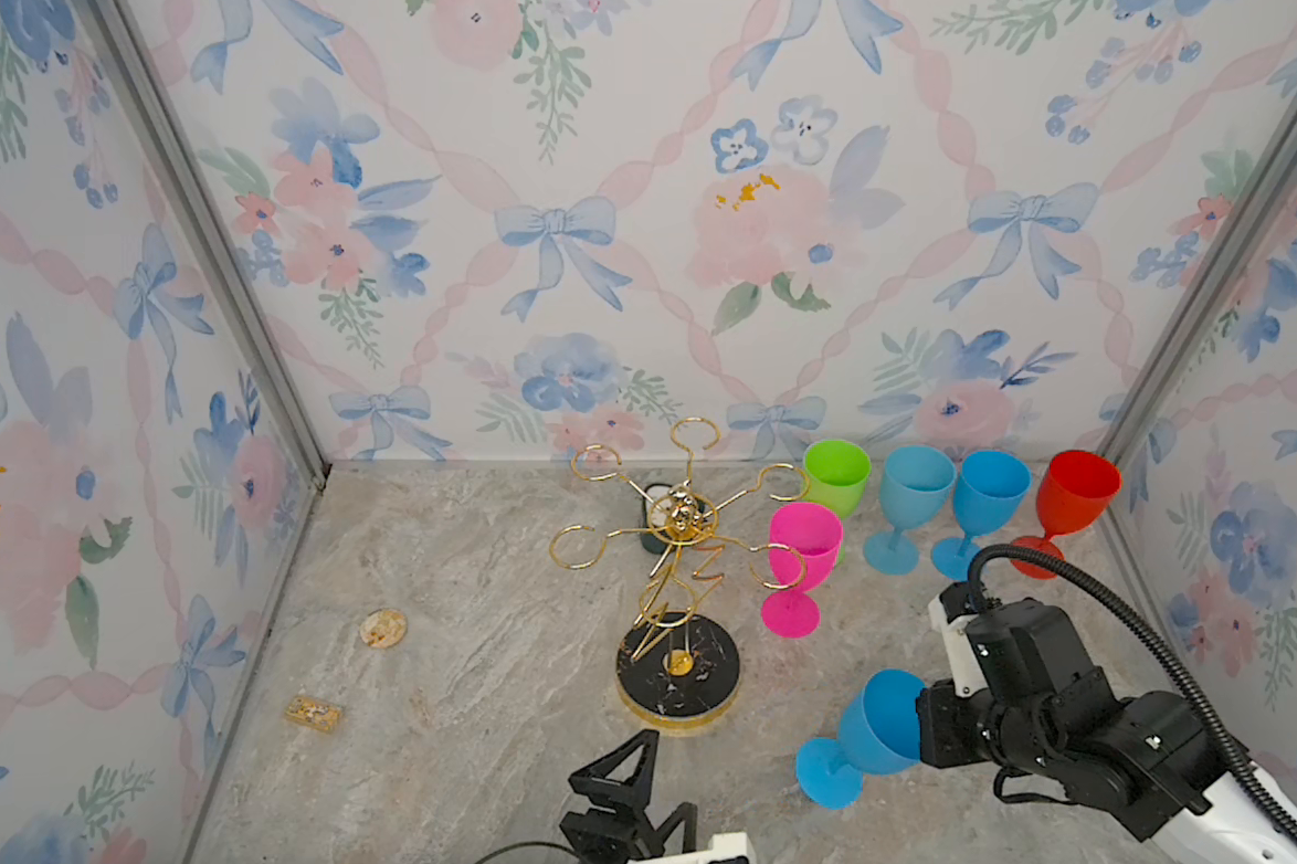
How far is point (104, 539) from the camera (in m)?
0.80
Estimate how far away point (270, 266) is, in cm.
101.6
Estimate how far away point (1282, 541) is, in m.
0.93
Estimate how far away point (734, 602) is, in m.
1.08
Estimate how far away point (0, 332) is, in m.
0.67
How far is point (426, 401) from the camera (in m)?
1.19
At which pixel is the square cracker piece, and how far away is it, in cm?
(325, 717), 96.3 cm
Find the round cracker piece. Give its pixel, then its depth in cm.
(381, 629), 104.8 cm
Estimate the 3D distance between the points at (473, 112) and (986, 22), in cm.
53.1
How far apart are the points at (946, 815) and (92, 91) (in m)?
1.13
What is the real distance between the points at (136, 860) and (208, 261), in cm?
66.8
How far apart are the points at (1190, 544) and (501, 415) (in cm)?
95.5
